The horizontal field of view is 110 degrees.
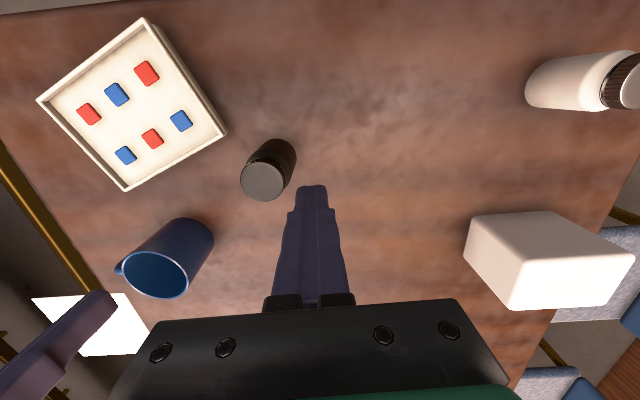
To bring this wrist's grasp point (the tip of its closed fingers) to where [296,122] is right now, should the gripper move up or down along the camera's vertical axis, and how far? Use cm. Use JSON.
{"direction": "up", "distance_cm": 10.5}

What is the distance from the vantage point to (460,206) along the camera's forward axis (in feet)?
1.227

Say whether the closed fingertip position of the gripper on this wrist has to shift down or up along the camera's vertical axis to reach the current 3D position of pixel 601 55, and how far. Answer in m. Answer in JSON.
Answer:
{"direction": "up", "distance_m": 0.140}

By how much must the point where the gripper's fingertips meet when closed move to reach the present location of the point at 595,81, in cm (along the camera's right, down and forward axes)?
(27.7, -11.3, 5.4)

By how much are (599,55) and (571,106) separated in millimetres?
48

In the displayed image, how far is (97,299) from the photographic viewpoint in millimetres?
132

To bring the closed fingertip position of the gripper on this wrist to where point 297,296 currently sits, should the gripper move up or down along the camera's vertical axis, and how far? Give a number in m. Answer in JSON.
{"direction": "down", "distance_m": 0.035}

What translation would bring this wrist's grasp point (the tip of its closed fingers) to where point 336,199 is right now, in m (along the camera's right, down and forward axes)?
(0.033, 0.002, 0.201)

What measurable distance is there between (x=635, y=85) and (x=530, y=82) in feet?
0.318

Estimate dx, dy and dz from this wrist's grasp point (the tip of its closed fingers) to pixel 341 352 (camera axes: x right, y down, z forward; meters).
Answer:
(0.011, 0.037, -0.118)

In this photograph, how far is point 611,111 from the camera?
12.19 inches

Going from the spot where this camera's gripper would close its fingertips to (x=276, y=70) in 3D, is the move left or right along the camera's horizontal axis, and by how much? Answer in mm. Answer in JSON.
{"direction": "left", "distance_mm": 50}

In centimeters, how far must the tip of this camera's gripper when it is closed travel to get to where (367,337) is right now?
12.2

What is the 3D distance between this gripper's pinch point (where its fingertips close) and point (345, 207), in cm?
21.3

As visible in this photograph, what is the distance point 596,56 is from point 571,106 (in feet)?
0.154

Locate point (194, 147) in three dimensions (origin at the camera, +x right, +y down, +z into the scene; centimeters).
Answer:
(-17.3, -7.2, 31.1)

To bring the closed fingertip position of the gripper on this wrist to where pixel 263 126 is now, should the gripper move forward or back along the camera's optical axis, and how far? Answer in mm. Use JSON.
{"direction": "forward", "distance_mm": 151}

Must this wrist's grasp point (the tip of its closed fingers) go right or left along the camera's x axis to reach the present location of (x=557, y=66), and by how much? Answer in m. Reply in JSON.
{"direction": "right", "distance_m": 0.278}

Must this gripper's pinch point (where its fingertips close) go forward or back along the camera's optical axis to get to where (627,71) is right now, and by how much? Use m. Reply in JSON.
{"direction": "forward", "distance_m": 0.032}

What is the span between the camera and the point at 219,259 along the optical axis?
0.424 m
